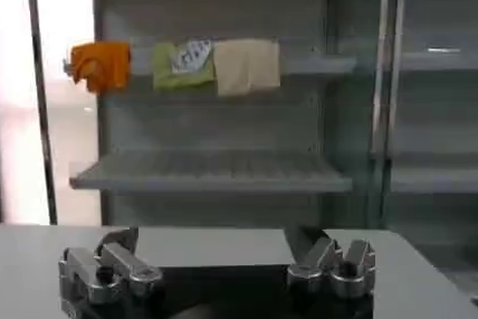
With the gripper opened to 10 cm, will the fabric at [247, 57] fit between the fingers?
no
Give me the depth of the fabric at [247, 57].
109.7 cm
